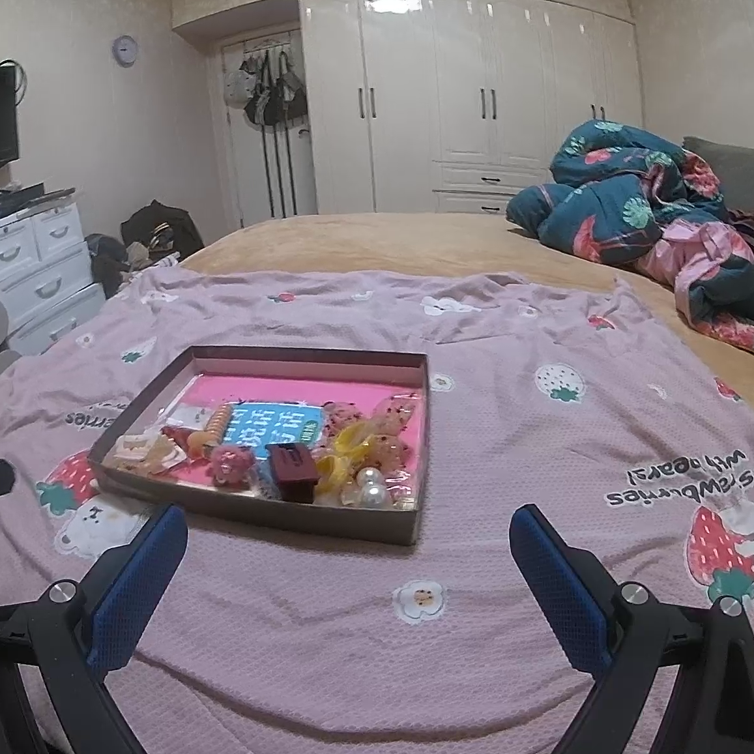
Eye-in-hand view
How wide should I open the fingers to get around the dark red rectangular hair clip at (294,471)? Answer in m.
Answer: 0.035m
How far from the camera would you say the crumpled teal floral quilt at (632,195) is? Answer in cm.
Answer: 81.5cm
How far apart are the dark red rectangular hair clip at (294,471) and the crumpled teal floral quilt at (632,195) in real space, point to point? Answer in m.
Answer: 1.176m
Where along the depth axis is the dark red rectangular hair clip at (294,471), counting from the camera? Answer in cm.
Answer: 28.9cm
